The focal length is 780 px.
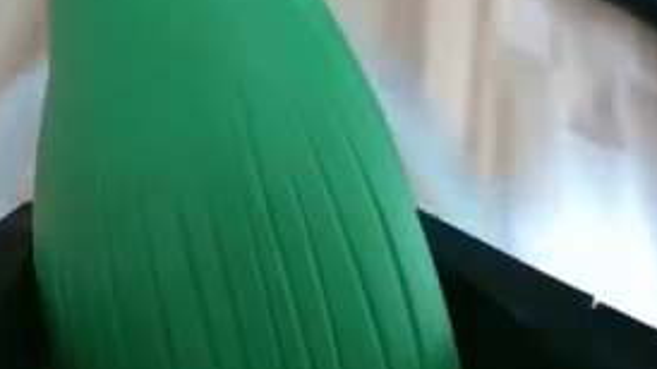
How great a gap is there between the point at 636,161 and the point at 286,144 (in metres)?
0.381

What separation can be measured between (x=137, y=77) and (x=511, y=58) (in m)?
0.341

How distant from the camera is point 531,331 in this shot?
7.8 cm

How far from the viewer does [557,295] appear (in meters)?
0.085

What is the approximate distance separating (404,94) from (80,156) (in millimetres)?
277

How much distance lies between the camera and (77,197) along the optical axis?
7.8 centimetres

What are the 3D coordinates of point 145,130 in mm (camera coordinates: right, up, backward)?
(-19, 5, -78)

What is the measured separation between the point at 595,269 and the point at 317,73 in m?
0.320

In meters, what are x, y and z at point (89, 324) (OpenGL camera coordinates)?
(-0.023, -0.014, -0.075)

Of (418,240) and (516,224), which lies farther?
(516,224)

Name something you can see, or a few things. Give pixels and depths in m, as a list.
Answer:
- ribbed green toy vegetable (243, 252): 0.073 m

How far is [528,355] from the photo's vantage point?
7.8cm

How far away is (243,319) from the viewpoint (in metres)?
0.072

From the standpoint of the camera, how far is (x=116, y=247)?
0.246 feet

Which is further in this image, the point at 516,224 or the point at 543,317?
the point at 516,224

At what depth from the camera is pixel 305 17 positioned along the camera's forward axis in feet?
0.290

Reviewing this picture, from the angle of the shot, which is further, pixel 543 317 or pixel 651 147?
pixel 651 147

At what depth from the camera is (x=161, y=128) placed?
7.7 centimetres
